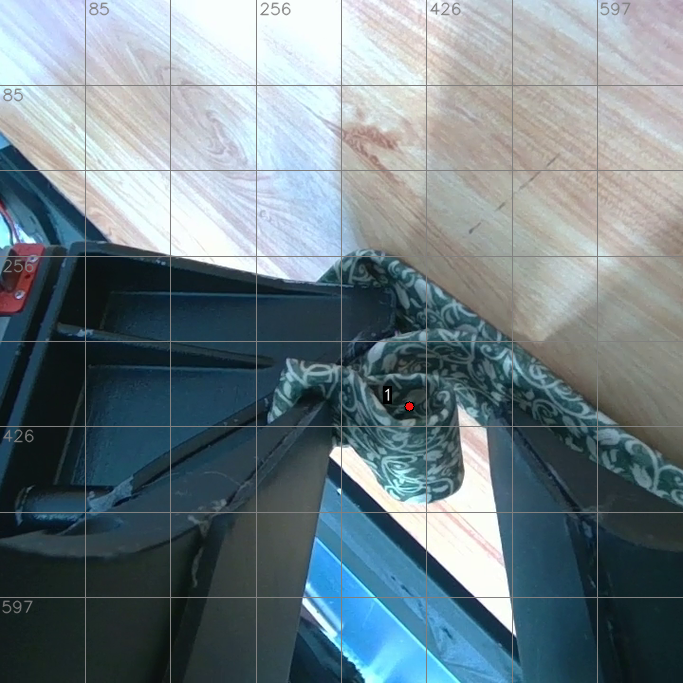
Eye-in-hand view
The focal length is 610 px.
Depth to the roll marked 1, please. 14.1 centimetres, roughly.
